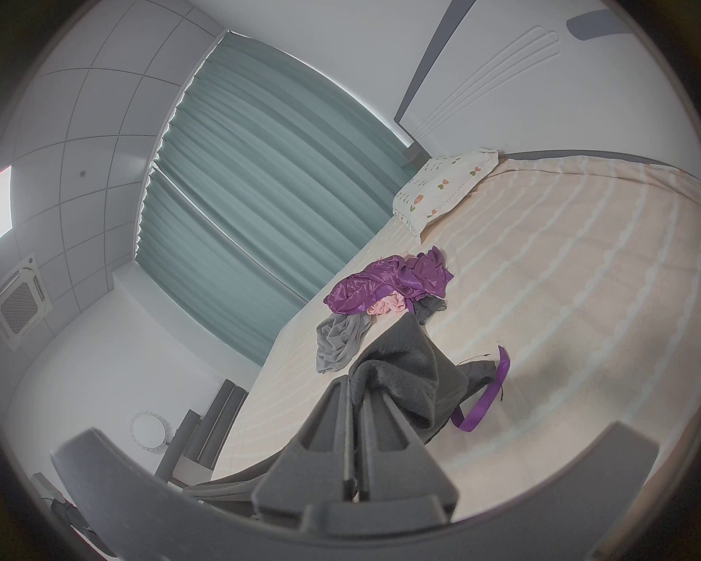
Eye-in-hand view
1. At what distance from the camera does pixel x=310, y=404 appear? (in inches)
It's about 20.2 in away.
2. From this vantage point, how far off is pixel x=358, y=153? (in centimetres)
Somewhere near 134.4 cm.
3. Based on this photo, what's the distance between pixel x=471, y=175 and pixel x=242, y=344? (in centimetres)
Approximately 305.5 cm.
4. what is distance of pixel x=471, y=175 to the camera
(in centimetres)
54.1 cm or so.
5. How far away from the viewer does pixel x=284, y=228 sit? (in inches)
65.3 in from the camera.
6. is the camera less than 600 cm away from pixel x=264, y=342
yep
